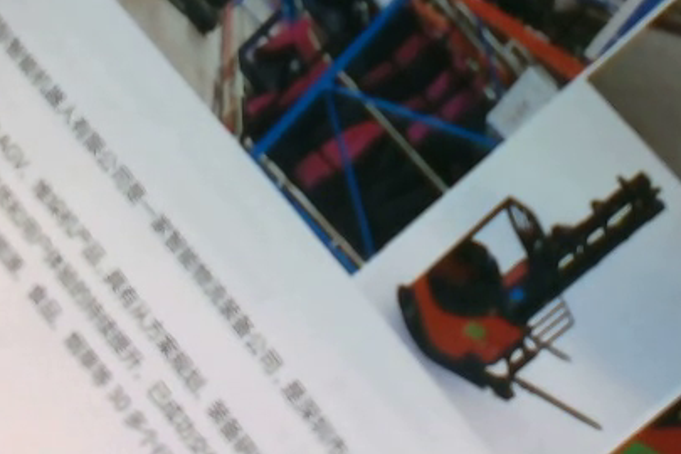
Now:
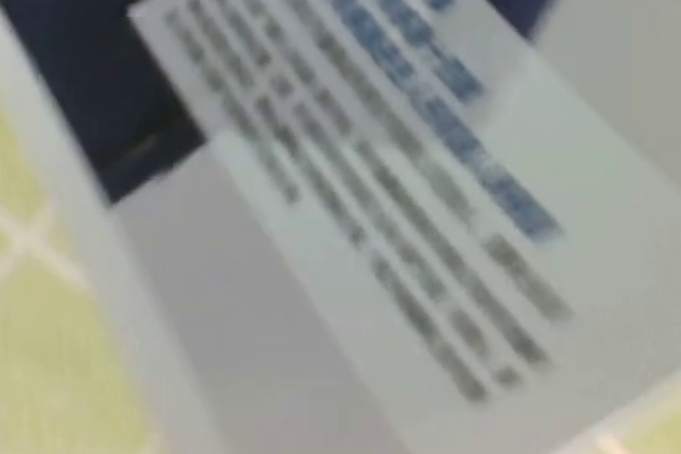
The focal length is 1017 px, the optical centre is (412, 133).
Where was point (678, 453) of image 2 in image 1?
out of view
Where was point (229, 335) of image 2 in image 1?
out of view
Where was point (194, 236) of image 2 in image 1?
out of view
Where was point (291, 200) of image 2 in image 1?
out of view
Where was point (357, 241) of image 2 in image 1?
out of view
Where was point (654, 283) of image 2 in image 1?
out of view
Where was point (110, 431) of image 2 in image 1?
out of view
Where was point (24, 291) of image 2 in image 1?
out of view
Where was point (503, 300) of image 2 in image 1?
out of view
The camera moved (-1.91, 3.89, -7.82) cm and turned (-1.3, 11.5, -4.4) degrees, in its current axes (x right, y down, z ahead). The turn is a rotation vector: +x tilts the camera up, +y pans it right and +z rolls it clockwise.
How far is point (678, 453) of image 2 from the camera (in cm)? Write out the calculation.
Match in image 1: out of view, so can't triangulate
Depth by eye ≈ 21.2 cm
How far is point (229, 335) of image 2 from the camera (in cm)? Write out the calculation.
Match in image 1: out of view, so can't triangulate
Depth by eye ≈ 21.3 cm
